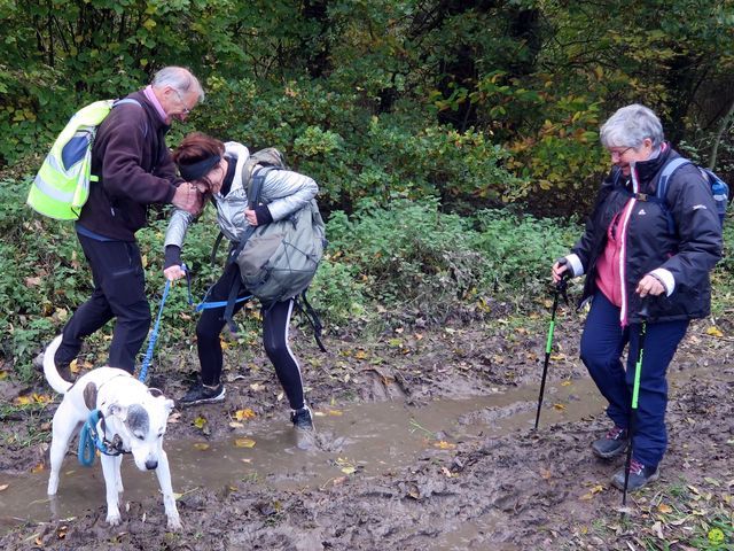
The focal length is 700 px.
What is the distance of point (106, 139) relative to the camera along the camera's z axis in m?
4.02

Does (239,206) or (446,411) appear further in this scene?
(446,411)

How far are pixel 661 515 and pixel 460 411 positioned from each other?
1905mm

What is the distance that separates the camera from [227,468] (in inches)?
176

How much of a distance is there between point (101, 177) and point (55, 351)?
1.29m

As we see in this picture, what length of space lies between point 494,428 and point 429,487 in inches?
51.9

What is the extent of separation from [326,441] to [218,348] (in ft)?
3.34

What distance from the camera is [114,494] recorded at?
3.63m

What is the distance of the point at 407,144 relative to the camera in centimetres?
933

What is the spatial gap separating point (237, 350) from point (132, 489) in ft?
6.92

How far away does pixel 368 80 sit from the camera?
9414 millimetres

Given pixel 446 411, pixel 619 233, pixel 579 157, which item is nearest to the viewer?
pixel 619 233

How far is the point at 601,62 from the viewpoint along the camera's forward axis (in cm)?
1130

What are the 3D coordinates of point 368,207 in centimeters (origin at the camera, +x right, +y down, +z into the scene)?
(2, -90, 914)

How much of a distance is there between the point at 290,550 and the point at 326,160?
6305 millimetres

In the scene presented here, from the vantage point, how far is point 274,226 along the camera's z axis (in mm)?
4398

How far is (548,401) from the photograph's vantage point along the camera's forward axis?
5902 millimetres

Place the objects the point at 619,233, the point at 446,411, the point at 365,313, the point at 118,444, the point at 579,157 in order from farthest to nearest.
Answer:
1. the point at 579,157
2. the point at 365,313
3. the point at 446,411
4. the point at 619,233
5. the point at 118,444

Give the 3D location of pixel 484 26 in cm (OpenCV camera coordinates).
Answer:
(179, -379, 1062)

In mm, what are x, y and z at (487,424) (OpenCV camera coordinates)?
(949, 1165, 5461)

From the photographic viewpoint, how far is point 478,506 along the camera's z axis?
412 cm

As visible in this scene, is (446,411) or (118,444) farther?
(446,411)

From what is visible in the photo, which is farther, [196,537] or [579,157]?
[579,157]
